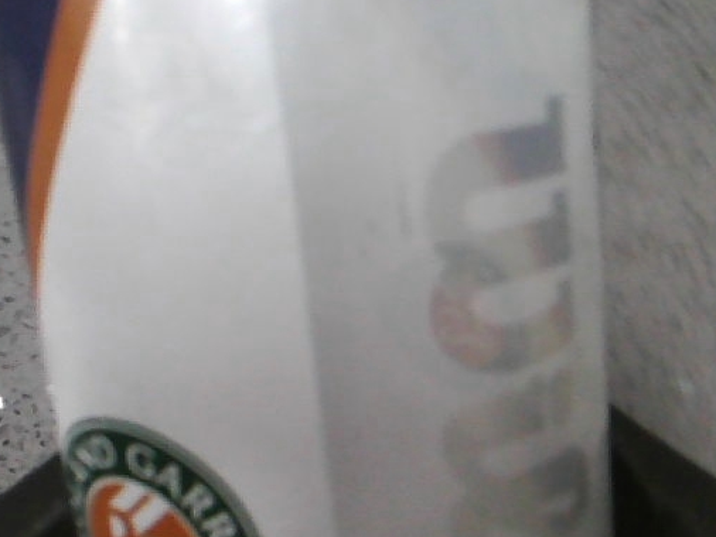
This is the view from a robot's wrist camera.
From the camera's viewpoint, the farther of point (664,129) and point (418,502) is point (664,129).
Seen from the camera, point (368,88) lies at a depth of 6.5 cm.
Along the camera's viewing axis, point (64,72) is 6.5 cm out.
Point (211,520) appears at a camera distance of 6.8 cm.
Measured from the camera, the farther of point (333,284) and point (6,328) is point (6,328).
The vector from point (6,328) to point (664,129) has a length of 19.5 cm.
